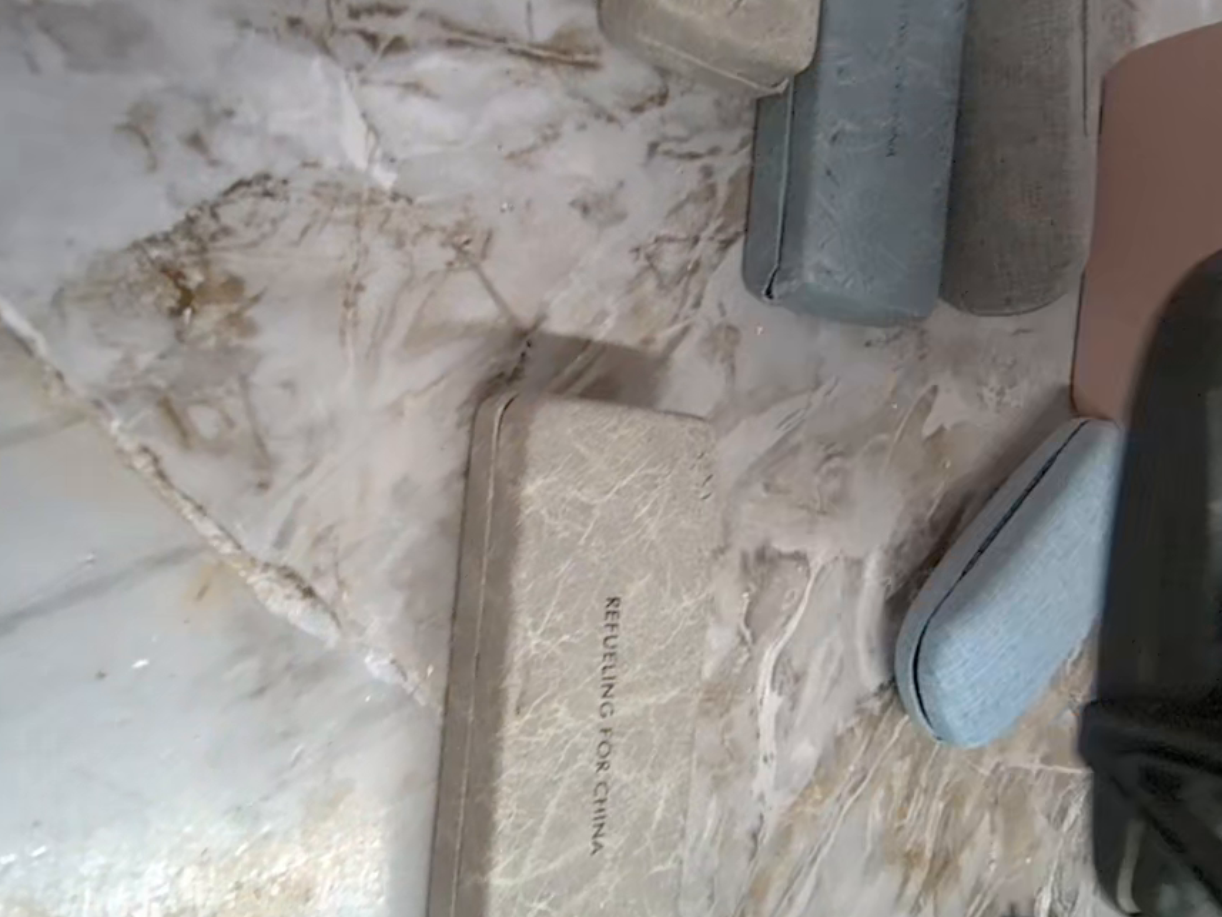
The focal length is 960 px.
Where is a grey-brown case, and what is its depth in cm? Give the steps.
Position in the image: (595, 529)
Edges: (446, 710), (690, 735)
Apparent span = sqrt((690 - 446)^2 + (735 - 710)^2) = 245 px
Real span: about 7.0 cm
Distance from the camera = focal length * real span / apparent span = 960 * 7.0 / 245 = 27.4 cm
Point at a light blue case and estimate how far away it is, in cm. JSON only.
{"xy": [1004, 613], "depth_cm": 36.0}
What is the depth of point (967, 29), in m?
0.347
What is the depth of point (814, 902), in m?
0.361
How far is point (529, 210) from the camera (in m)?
0.282
